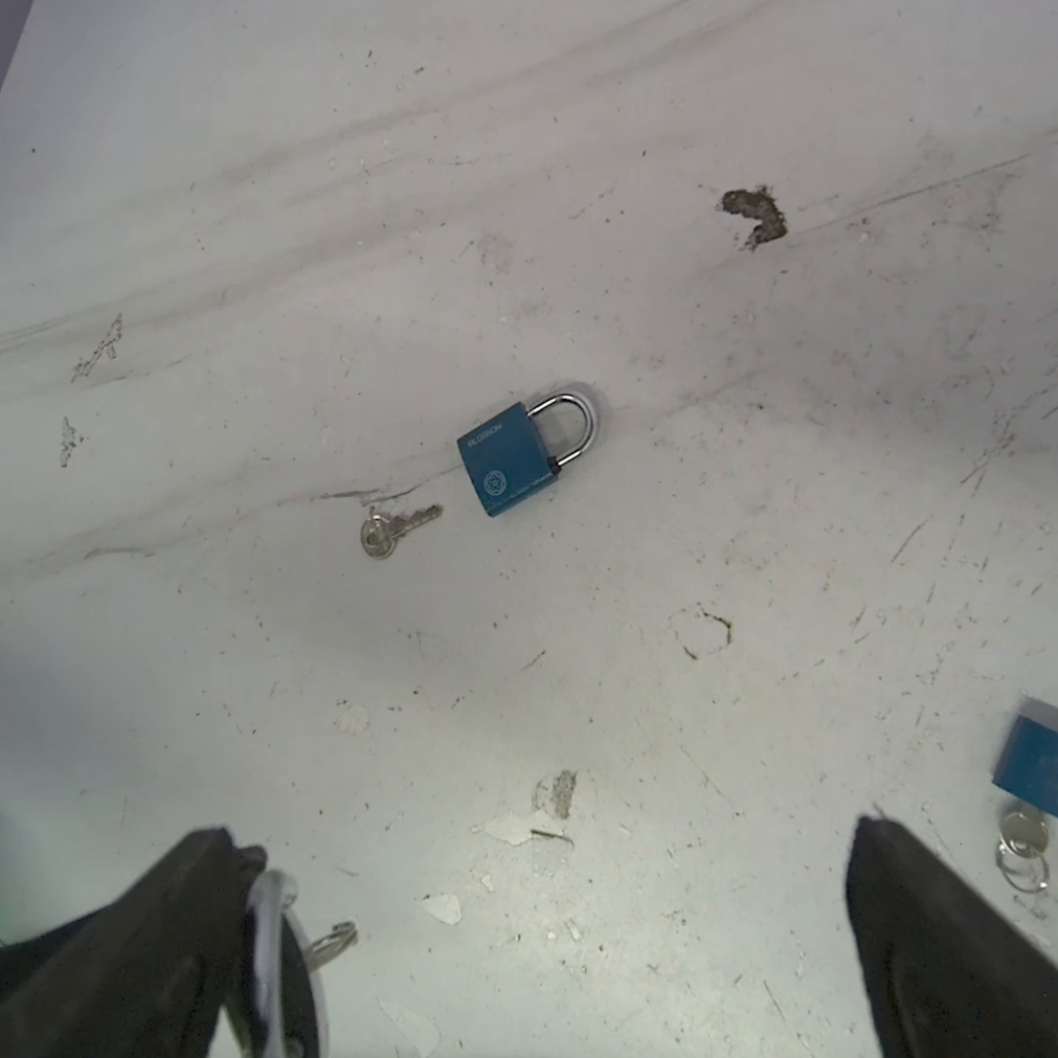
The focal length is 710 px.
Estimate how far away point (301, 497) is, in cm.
35.6
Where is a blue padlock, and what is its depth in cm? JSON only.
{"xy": [509, 463], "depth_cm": 30.9}
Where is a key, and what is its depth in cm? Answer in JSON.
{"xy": [383, 527], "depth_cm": 33.8}
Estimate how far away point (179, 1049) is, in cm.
8.2
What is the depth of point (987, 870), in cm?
24.4
